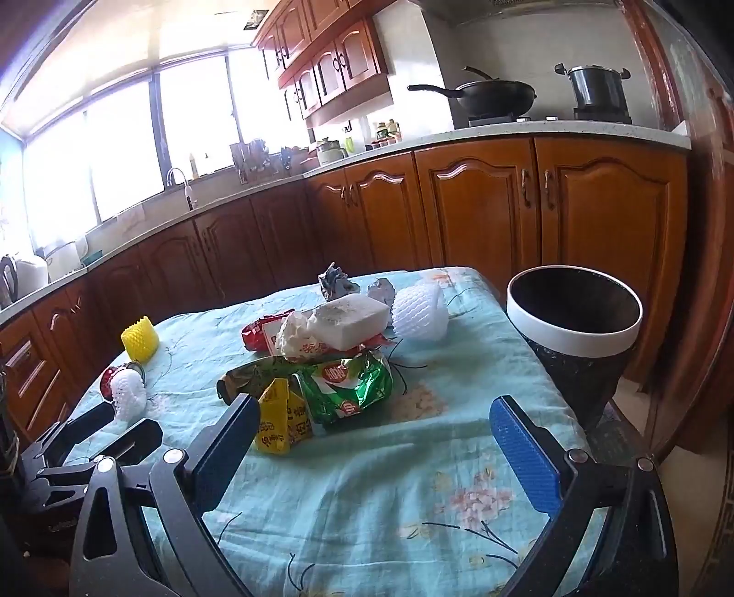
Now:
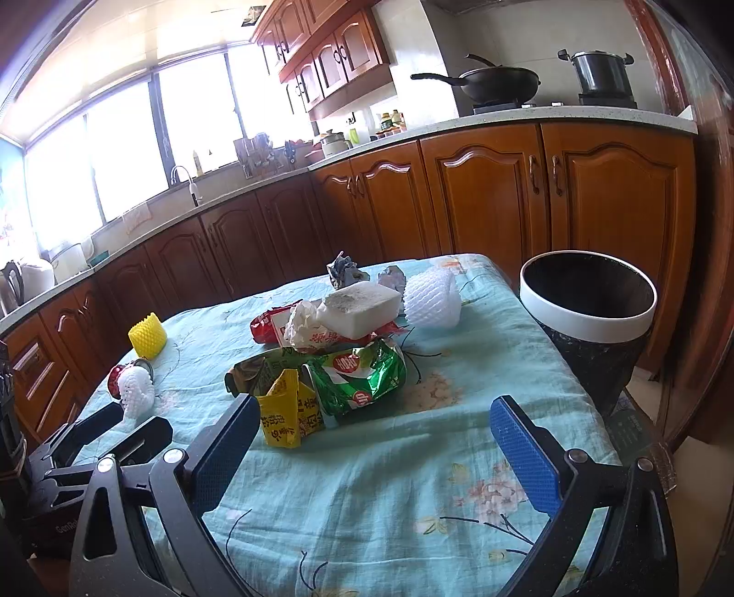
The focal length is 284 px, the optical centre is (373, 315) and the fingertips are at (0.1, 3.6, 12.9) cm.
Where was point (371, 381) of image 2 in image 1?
[358, 391]
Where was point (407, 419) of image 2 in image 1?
[392, 429]
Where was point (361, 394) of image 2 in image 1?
[349, 403]
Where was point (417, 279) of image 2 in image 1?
[406, 293]
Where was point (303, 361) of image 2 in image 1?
[293, 370]
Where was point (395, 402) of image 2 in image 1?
[381, 412]
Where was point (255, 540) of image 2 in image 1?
[245, 542]
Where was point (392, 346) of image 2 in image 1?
[379, 357]
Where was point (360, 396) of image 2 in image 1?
[348, 406]
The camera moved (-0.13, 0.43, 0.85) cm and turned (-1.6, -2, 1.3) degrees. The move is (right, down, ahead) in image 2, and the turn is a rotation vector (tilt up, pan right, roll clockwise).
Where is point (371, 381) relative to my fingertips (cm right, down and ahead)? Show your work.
In image 1: (358, 391)
Lens distortion: small
Corrected for the turn = (358, 391) rotated by (1.6, 2, -1.3) degrees = (370, 383)
Shift in y = 383 - 381 = 2 px, too small to triangulate
Depth by eye ≈ 23.1 cm
Right of the camera = (x - centre x) · depth / focal length = (371 - 373) · 23.1 / 284 = -0.2 cm
Down from the camera = (y - centre y) · depth / focal length = (381 - 315) · 23.1 / 284 = 5.4 cm
Offset = (right, down, depth) - fingertips = (-0.2, 5.4, 23.1) - (0.1, 3.6, 12.9) = (-0.3, 1.8, 10.2) cm
Between the fingers? no
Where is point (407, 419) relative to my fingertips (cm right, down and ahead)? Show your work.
In image 1: (392, 429)
Lens distortion: small
Corrected for the turn = (392, 429) rotated by (1.6, 2, -1.3) degrees = (404, 420)
Shift in x = 404 - 407 = -3 px, too small to triangulate
Depth by eye ≈ 21.4 cm
Right of the camera ≈ 2.6 cm
Down from the camera ≈ 8.2 cm
Offset = (right, down, depth) - fingertips = (2.6, 8.2, 21.4) - (0.1, 3.6, 12.9) = (2.5, 4.6, 8.5) cm
Between the fingers? no
